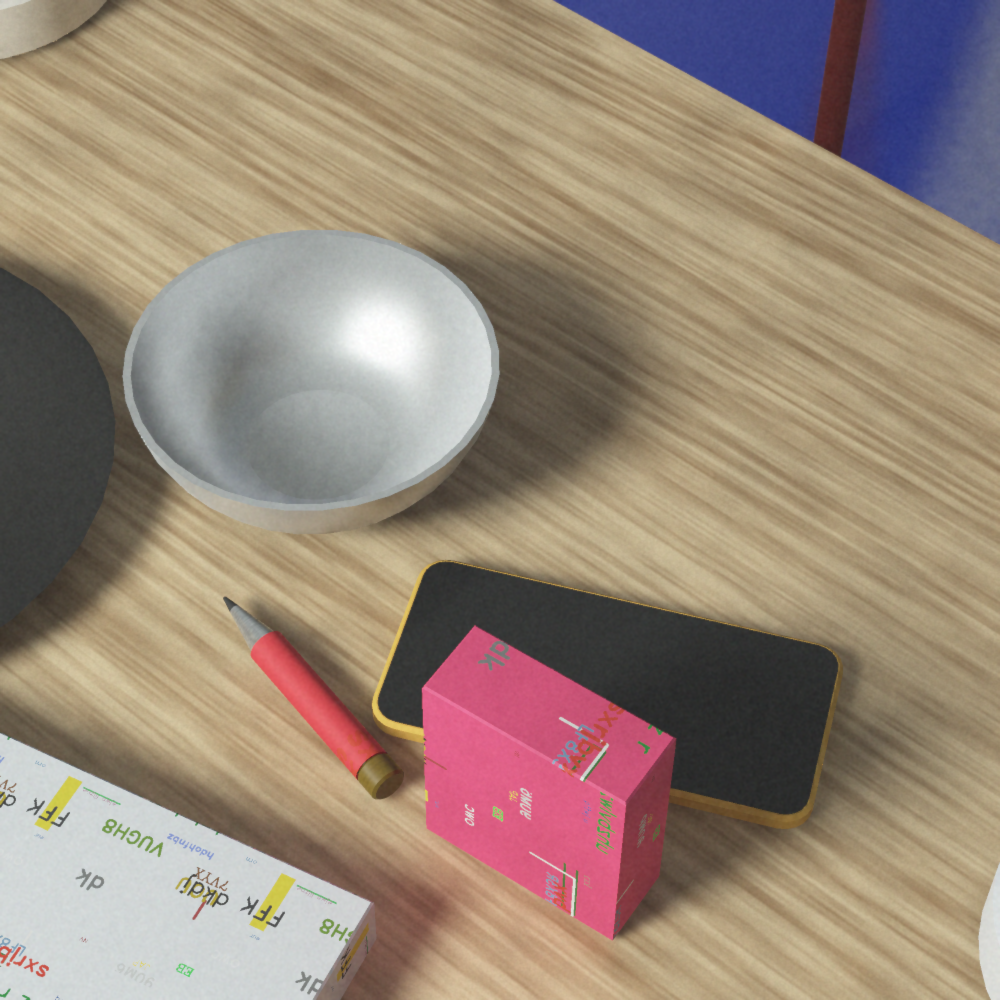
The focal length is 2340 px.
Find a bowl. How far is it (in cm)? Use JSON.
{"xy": [311, 379], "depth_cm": 93.9}
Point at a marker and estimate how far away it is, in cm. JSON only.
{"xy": [319, 706], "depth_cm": 83.1}
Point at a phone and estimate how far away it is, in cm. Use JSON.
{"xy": [650, 667], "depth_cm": 85.0}
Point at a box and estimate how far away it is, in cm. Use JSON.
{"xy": [545, 780], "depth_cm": 74.0}
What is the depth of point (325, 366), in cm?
94.2
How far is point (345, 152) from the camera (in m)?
1.028
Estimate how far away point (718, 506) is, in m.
0.907
